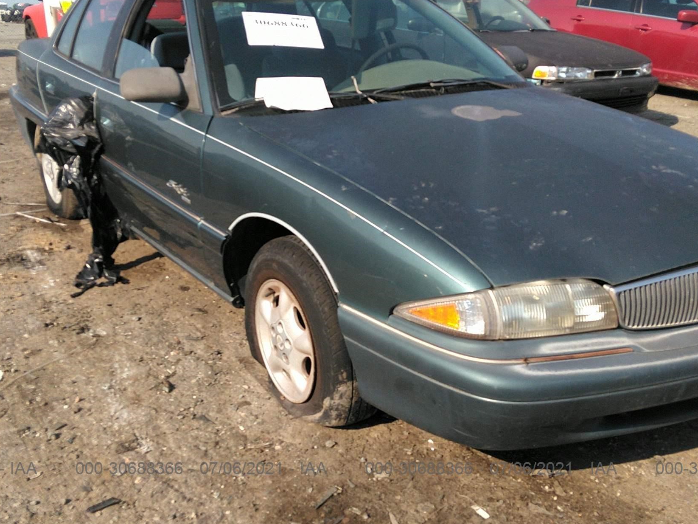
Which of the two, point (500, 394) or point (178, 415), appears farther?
point (178, 415)

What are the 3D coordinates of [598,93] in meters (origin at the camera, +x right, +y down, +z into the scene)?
(2.28, -1.53, 7.11)

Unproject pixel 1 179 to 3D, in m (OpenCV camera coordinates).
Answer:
(-2.74, -0.65, 6.20)

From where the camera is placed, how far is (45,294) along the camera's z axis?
413 centimetres

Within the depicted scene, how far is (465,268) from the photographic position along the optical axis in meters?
2.19

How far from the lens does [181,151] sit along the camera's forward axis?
326 cm

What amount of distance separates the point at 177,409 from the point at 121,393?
0.88 feet

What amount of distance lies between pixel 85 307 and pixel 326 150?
1.87 meters

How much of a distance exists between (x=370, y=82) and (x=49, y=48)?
103 inches

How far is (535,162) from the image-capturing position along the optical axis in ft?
8.90

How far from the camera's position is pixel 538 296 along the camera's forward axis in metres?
2.20

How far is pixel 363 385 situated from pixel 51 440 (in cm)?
120

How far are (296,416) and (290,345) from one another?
0.91 ft

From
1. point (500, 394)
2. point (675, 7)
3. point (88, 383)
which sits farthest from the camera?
point (675, 7)

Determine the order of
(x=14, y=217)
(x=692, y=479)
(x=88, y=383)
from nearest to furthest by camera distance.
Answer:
(x=692, y=479), (x=88, y=383), (x=14, y=217)

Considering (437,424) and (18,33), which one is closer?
(437,424)

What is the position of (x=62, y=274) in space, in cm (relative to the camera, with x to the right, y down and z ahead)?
(-160, 7, 440)

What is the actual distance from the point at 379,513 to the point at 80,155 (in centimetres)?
256

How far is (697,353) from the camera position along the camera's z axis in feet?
7.42

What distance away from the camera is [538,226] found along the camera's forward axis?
2.35 m

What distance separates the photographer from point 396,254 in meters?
2.30

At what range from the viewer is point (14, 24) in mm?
29397

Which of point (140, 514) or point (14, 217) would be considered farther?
point (14, 217)
